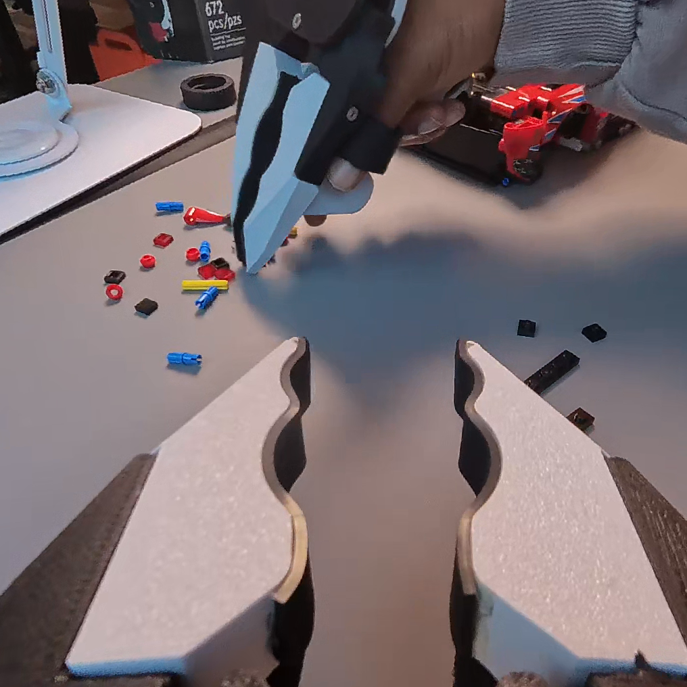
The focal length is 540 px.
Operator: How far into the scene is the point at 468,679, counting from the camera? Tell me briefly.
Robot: 14.8 centimetres or so.
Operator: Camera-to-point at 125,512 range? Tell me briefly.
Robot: About 8.3 centimetres from the camera.
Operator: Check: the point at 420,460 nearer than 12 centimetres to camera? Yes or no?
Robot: no
